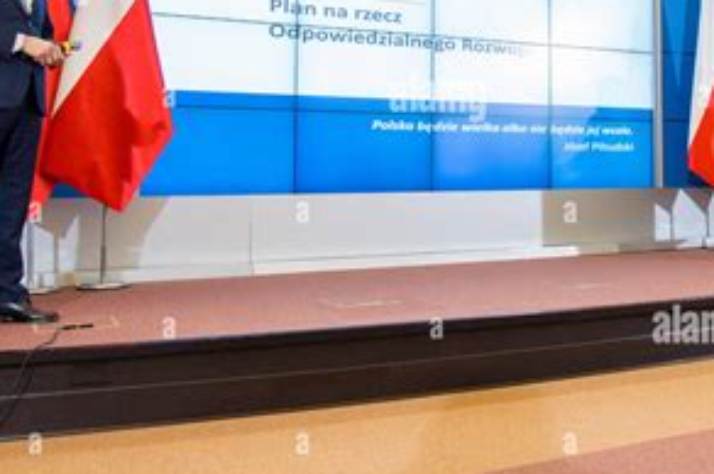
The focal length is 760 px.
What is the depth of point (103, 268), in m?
3.393
